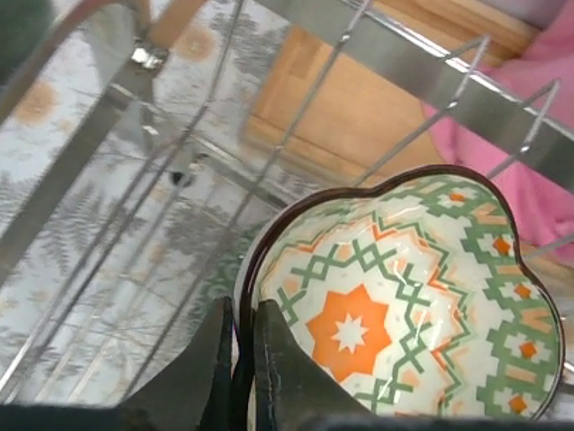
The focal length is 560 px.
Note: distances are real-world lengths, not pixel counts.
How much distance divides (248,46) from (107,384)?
1.833 ft

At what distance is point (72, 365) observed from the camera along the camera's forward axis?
18.62 inches

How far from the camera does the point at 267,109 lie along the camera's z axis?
505mm

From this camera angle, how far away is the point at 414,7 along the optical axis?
0.56 meters

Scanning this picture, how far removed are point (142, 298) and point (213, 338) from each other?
0.43 metres

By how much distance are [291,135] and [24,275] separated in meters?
0.27

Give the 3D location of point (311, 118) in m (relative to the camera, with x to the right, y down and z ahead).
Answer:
(0.022, -0.092, 0.528)

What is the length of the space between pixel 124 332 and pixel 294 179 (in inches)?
8.47

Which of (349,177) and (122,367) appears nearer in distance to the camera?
(122,367)

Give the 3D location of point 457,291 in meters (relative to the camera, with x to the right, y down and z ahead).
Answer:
(0.053, 0.024, 0.180)

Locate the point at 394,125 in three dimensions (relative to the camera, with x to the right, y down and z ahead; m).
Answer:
(0.107, -0.091, 0.566)

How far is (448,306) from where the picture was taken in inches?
7.05

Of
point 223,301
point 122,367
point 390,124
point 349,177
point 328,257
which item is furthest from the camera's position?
point 390,124

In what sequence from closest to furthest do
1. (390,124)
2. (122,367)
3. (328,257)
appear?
(328,257) < (122,367) < (390,124)

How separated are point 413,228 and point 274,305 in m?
0.08

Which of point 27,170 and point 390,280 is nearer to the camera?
point 390,280

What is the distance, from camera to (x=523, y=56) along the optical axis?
0.52 m

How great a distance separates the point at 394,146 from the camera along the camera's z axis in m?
0.54

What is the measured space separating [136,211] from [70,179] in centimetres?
35.9

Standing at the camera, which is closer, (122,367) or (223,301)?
(223,301)

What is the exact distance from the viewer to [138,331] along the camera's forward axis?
19.34 inches

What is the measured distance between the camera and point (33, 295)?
18.80 inches

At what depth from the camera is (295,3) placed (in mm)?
179
